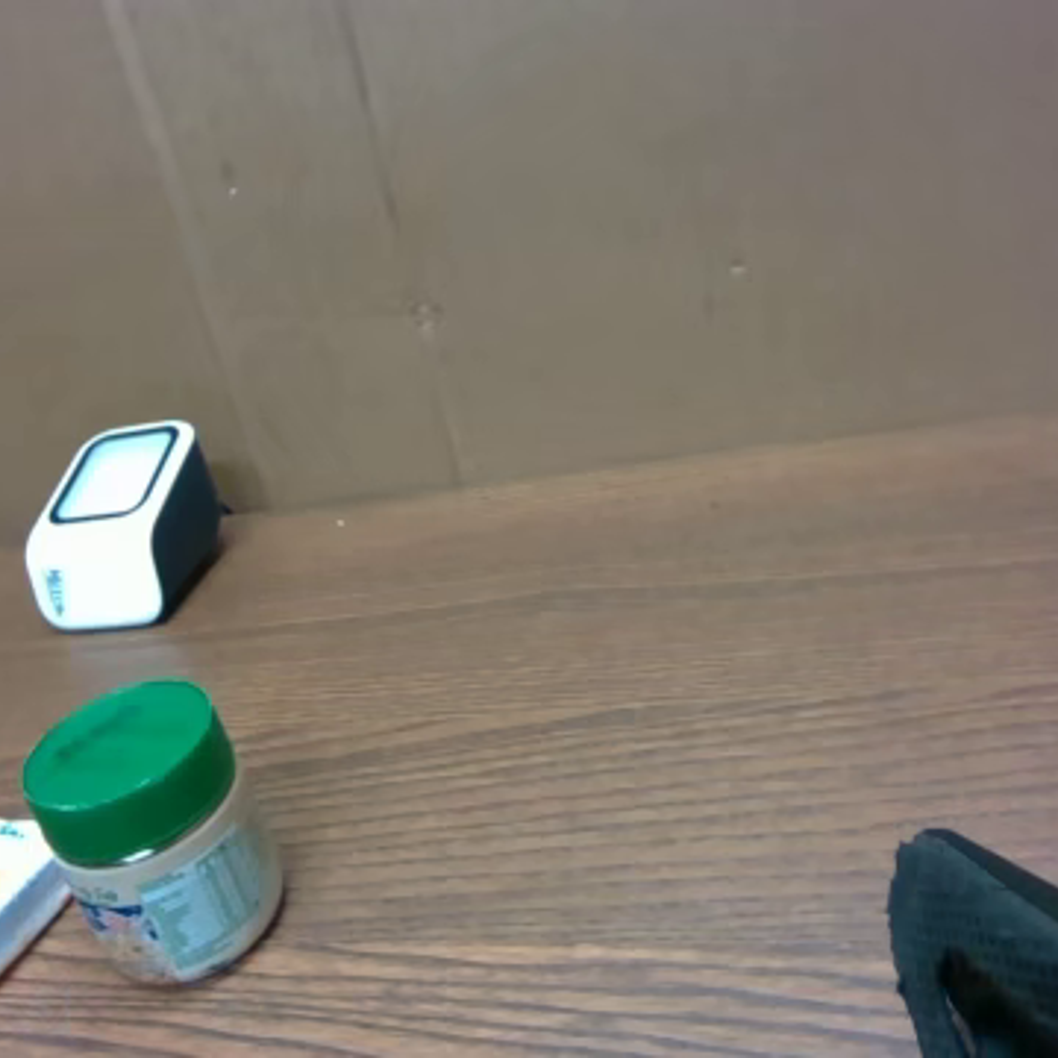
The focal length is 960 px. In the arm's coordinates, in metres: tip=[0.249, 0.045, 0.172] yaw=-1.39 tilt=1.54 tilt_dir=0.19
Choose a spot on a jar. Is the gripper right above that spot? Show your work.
Jar: pixel (136, 792)
Spot straight below the gripper: below the picture
Error right in the picture ≈ -0.120 m
Error up in the picture ≈ 0.154 m
Picture right, in the arm's axes = (cos(yaw), sin(yaw)) = (cos(-1.39), sin(-1.39)) = (0.180, -0.984)
Picture up, in the arm's axes = (-sin(yaw), cos(yaw)) = (0.984, 0.180)
Move = error right × picture right + error up × picture up = -0.120 × (0.180, -0.984) + 0.154 × (0.984, 0.180) = (0.130, 0.146) m
New position = tip + move = (0.249, 0.045) + (0.130, 0.146) = (0.379, 0.191) m
Distance to move = √(0.130² + 0.146²) = 0.195 m
Lined up (within 0.02 m)? 0.195 ≥ 0.02, so no
